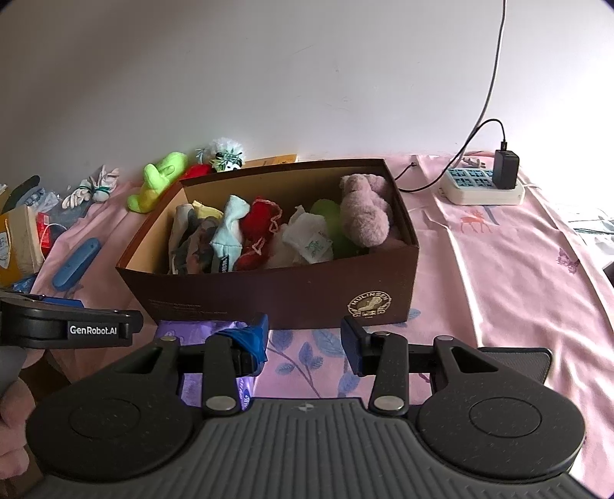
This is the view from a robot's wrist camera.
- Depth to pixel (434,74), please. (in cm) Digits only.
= 51.4
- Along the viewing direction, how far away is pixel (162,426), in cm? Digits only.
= 4.6
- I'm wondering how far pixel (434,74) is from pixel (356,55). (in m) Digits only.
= 0.183
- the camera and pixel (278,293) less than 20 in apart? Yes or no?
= Yes
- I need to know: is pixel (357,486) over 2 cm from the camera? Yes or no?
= Yes
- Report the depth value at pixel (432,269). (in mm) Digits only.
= 365
